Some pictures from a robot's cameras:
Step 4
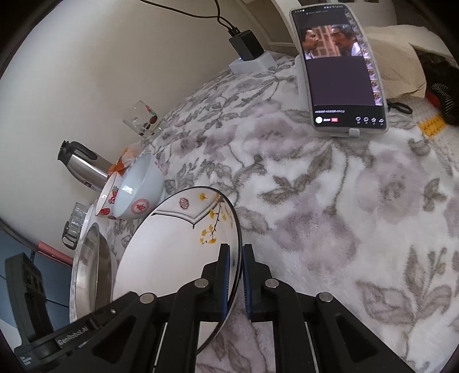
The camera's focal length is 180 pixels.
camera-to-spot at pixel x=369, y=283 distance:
78 millimetres.
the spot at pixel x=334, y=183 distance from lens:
122 millimetres.
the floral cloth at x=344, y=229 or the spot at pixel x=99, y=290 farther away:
The spot at pixel x=99, y=290.
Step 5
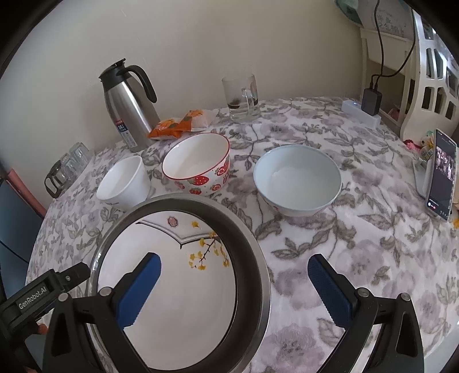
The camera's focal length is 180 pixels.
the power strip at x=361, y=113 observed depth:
322 millimetres.
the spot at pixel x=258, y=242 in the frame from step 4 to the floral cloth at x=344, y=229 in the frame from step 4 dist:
69 millimetres.
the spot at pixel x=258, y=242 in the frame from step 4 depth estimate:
139 millimetres.
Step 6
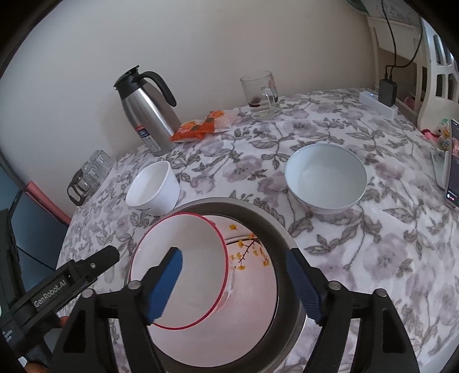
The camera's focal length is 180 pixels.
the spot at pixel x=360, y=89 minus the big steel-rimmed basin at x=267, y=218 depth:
187 millimetres.
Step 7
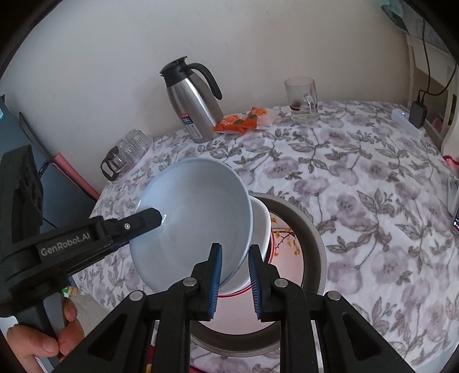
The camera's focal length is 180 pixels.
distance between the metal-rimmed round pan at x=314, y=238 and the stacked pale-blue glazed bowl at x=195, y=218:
142 millimetres.
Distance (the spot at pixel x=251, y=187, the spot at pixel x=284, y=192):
71 millimetres.
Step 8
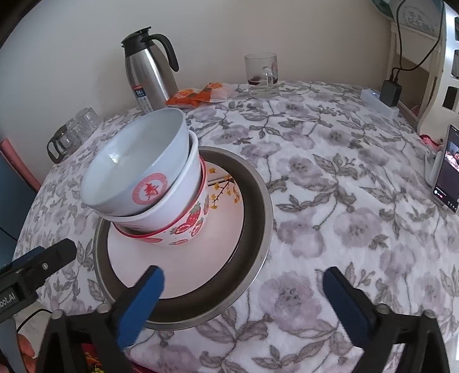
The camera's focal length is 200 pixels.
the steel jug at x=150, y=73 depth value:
431 millimetres.
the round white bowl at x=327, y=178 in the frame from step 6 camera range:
229 millimetres.
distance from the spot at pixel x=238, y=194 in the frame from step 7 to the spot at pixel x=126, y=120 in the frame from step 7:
842 millimetres.
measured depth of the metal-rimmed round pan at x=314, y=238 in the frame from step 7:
196 millimetres.
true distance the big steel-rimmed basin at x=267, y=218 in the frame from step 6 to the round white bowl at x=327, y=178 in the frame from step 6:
123 millimetres.
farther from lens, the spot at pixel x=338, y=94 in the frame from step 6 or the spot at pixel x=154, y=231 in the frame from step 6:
The spot at pixel x=338, y=94 in the frame from step 6.
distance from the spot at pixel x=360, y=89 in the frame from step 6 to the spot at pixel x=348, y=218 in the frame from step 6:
495 millimetres.
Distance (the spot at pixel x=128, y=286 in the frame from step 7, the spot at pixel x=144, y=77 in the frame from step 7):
709 millimetres.
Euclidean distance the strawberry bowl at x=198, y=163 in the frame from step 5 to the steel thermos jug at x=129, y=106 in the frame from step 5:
273 millimetres.
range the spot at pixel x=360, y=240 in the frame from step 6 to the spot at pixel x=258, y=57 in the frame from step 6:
529 millimetres.
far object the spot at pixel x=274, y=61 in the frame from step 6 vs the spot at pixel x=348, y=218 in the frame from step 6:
The spot at pixel x=274, y=61 in the frame from step 6.
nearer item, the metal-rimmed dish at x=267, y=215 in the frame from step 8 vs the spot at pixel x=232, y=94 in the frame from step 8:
The metal-rimmed dish at x=267, y=215 in the frame from step 8.
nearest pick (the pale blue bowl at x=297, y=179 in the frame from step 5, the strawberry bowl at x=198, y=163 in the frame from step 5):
The pale blue bowl.
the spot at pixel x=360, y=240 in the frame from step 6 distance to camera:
184 millimetres.
